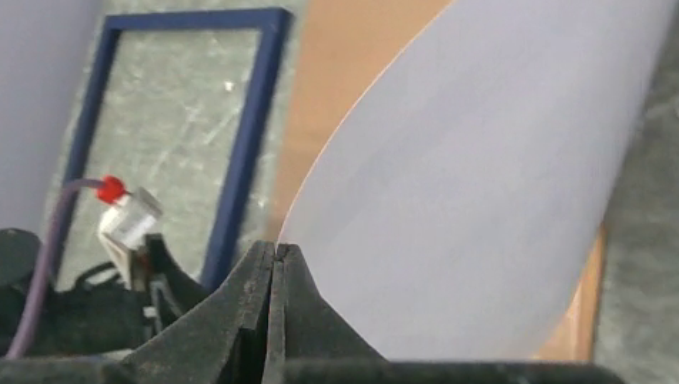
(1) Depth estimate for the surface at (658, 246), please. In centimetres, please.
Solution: Somewhere near 40.8 centimetres.
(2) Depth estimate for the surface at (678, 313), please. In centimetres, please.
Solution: Somewhere near 39.5 centimetres.
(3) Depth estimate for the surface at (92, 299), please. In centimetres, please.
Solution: Somewhere near 49.3 centimetres.
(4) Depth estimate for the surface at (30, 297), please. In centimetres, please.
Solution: Somewhere near 43.9 centimetres.
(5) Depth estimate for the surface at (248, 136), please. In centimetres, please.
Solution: Somewhere near 62.3 centimetres.
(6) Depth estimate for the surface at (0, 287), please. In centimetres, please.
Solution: Somewhere near 42.3 centimetres.
